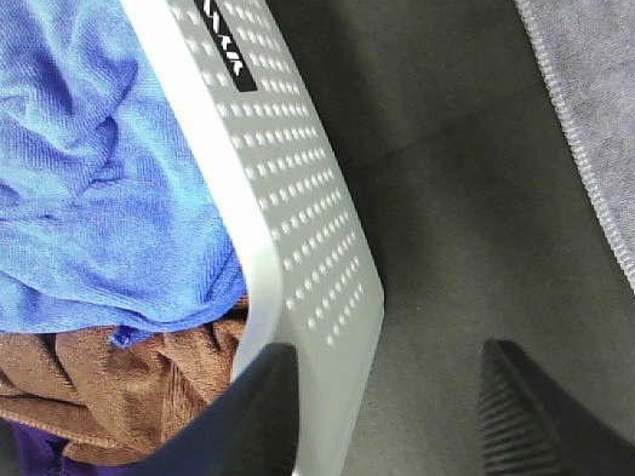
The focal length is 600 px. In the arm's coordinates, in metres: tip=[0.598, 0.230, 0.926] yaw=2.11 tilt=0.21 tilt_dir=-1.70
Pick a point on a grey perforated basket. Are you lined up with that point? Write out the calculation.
Grey perforated basket: at (209, 34)
Going straight down, the gripper lands at: (441, 207)
Offset right in the picture ≈ -0.066 m
Offset up in the picture ≈ 0.073 m
Picture right, in the arm's axes = (cos(yaw), sin(yaw)) = (cos(2.11), sin(2.11)) = (-0.513, 0.858)
Picture up, in the arm's axes = (-sin(yaw), cos(yaw)) = (-0.858, -0.513)
Move = offset right × picture right + offset up × picture up = -0.066 × (-0.513, 0.858) + 0.073 × (-0.858, -0.513) = (-0.029, -0.094) m
New position = tip + move = (0.598, 0.230) + (-0.029, -0.094) = (0.569, 0.136) m
Distance to move = √((-0.029)² + (-0.094)²) = 0.098 m
Lined up (within 0.02 m)? 0.098 ≥ 0.02, so no
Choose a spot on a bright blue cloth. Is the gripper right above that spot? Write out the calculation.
Bright blue cloth: at (114, 238)
Going straight down, the gripper lands at: (441, 207)
Offset right in the picture ≈ -0.142 m
Offset up in the picture ≈ -0.009 m
Picture right, in the arm's axes = (cos(yaw), sin(yaw)) = (cos(2.11), sin(2.11)) = (-0.513, 0.858)
Picture up, in the arm's axes = (-sin(yaw), cos(yaw)) = (-0.858, -0.513)
Move = offset right × picture right + offset up × picture up = -0.142 × (-0.513, 0.858) + (-0.009) × (-0.858, -0.513) = (0.081, -0.117) m
New position = tip + move = (0.598, 0.230) + (0.081, -0.117) = (0.679, 0.113) m
Distance to move = √(0.081² + (-0.117)²) = 0.142 m
Lined up (within 0.02 m)? 0.142 ≥ 0.02, so no
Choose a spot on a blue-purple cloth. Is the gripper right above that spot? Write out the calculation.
Blue-purple cloth: at (50, 472)
Going straight down, the gripper lands at: (441, 207)
Offset right in the picture ≈ -0.199 m
Offset up in the picture ≈ -0.146 m
Picture right, in the arm's axes = (cos(yaw), sin(yaw)) = (cos(2.11), sin(2.11)) = (-0.513, 0.858)
Picture up, in the arm's axes = (-sin(yaw), cos(yaw)) = (-0.858, -0.513)
Move = offset right × picture right + offset up × picture up = -0.199 × (-0.513, 0.858) + (-0.146) × (-0.858, -0.513) = (0.227, -0.096) m
New position = tip + move = (0.598, 0.230) + (0.227, -0.096) = (0.825, 0.134) m
Distance to move = √(0.227² + (-0.096)²) = 0.246 m
Lined up (within 0.02 m)? 0.246 ≥ 0.02, so no
